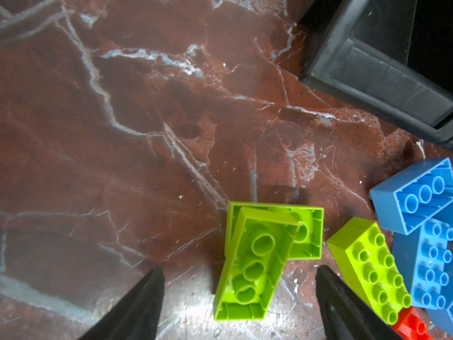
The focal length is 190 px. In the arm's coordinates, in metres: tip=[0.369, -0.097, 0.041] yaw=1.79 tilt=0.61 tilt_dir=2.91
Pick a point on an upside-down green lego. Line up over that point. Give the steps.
Upside-down green lego: pixel (249, 264)
Going straight down, the gripper lands at: (234, 268)
Error right in the image ≈ 0.008 m
Error up in the image ≈ 0.002 m
Image right, in the arm's axes = (cos(yaw), sin(yaw)) = (cos(1.79), sin(1.79)) = (-0.217, 0.976)
Image up, in the arm's axes = (-sin(yaw), cos(yaw)) = (-0.976, -0.217)
Move = error right × image right + error up × image up = 0.008 × (-0.217, 0.976) + 0.002 × (-0.976, -0.217) = (-0.004, 0.007) m
Target = tip + move = (0.369, -0.097) + (-0.004, 0.007) = (0.365, -0.090) m
Length of the move = √((-0.004)² + 0.007²) = 0.008 m
Lined up already (within 0.02 m)? 0.008 < 0.02, so yes
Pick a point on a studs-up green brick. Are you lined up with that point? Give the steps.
Studs-up green brick: pixel (372, 271)
Going straight down, the gripper lands at: (234, 268)
Error right in the image ≈ 0.094 m
Error up in the image ≈ -0.012 m
Image right, in the arm's axes = (cos(yaw), sin(yaw)) = (cos(1.79), sin(1.79)) = (-0.217, 0.976)
Image up, in the arm's axes = (-sin(yaw), cos(yaw)) = (-0.976, -0.217)
Move = error right × image right + error up × image up = 0.094 × (-0.217, 0.976) + (-0.012) × (-0.976, -0.217) = (-0.009, 0.094) m
Target = tip + move = (0.369, -0.097) + (-0.009, 0.094) = (0.360, -0.003) m
Length of the move = √((-0.009)² + 0.094²) = 0.094 m
Lined up (within 0.02 m)? 0.094 ≥ 0.02, so no
